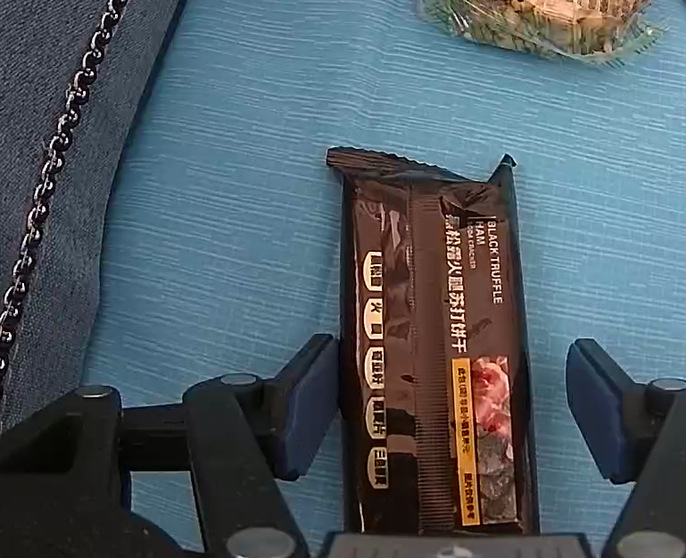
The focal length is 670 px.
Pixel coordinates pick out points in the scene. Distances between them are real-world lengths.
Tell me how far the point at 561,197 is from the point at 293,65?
91 millimetres

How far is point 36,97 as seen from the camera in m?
0.139

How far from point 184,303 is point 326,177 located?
0.177 feet

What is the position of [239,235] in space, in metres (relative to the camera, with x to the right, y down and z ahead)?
(-0.029, -0.012, 0.186)

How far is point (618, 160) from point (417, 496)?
0.118 metres

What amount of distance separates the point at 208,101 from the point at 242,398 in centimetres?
12.1

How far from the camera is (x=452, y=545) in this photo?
0.213 ft

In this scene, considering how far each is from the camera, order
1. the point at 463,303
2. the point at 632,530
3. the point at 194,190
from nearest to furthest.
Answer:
the point at 632,530, the point at 463,303, the point at 194,190

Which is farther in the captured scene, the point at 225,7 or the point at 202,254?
the point at 225,7

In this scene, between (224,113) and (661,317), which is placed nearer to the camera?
(661,317)

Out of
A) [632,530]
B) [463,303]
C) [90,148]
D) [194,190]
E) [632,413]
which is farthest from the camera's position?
[194,190]

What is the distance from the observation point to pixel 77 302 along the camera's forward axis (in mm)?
169

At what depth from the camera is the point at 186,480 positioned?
16.6cm

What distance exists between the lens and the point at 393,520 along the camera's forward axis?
13.6 cm

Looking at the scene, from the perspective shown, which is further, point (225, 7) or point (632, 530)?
point (225, 7)

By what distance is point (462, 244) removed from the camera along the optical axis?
5.78 inches

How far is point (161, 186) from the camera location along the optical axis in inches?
7.51

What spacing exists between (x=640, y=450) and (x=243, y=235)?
4.92 inches

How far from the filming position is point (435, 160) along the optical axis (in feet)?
0.616

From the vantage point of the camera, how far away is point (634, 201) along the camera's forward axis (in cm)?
18.3

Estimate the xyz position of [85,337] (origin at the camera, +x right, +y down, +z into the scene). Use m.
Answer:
(-0.072, 0.018, 0.175)

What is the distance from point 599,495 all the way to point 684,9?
16.6 centimetres

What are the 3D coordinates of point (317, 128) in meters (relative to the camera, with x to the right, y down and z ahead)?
(-0.008, -0.044, 0.192)
